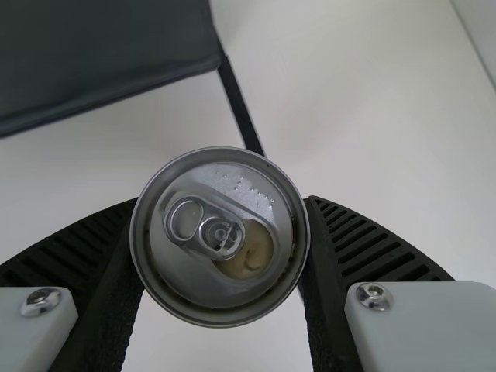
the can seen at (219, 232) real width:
2.2 inches
